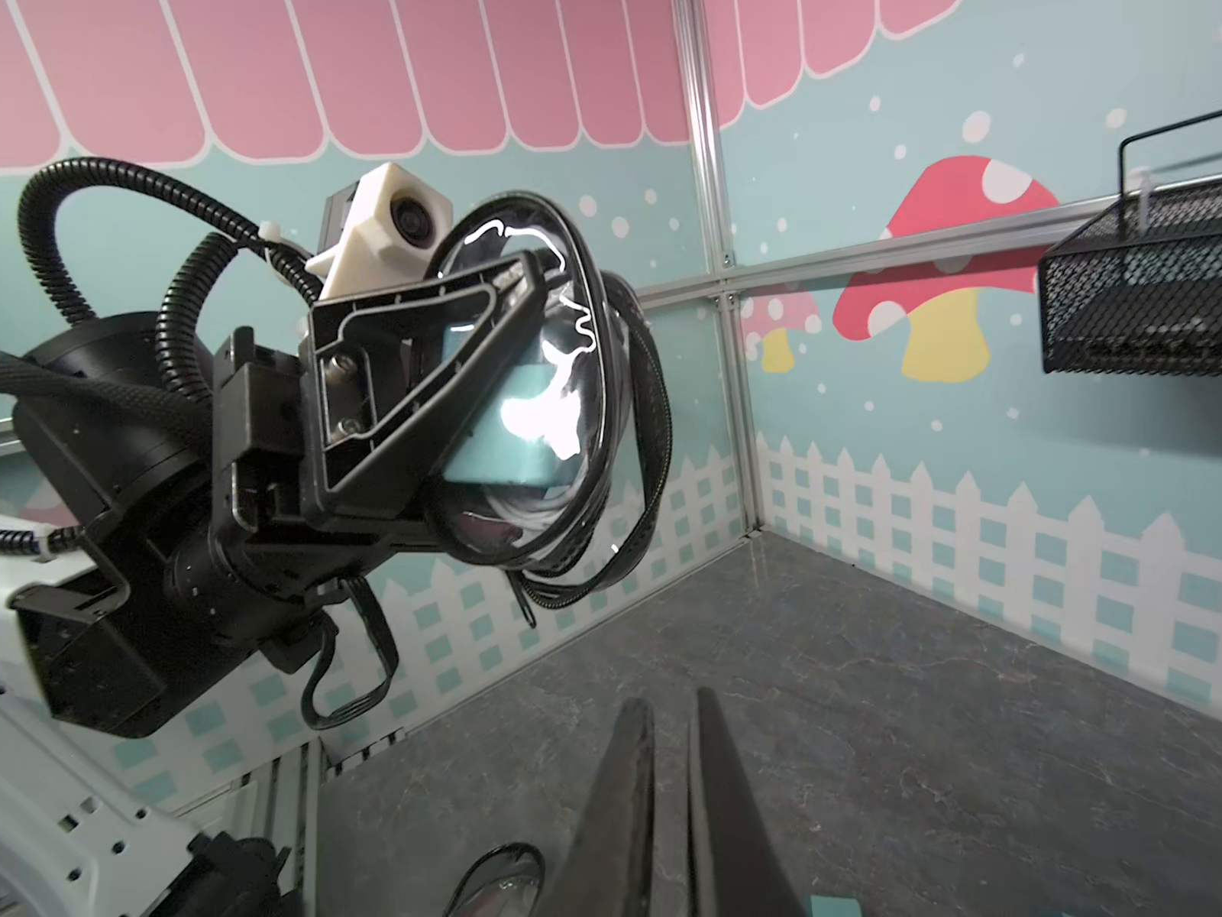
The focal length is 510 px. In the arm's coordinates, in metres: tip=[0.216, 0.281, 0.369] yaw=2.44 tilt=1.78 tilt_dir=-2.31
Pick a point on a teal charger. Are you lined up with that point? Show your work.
Teal charger: pixel (500, 457)
Where the gripper would land if it went straight down: below the image
Offset right in the image ≈ -0.040 m
Offset up in the image ≈ 0.060 m
Image right, in the arm's axes = (cos(yaw), sin(yaw)) = (cos(2.44), sin(2.44)) = (-0.764, 0.645)
Image up, in the arm's axes = (-sin(yaw), cos(yaw)) = (-0.645, -0.764)
Move = offset right × image right + offset up × image up = -0.040 × (-0.764, 0.645) + 0.060 × (-0.645, -0.764) = (-0.008, -0.072) m
New position = tip + move = (0.216, 0.281) + (-0.008, -0.072) = (0.208, 0.209) m
Distance to move = √((-0.008)² + (-0.072)²) = 0.072 m
Lined up (within 0.02 m)? 0.072 ≥ 0.02, so no
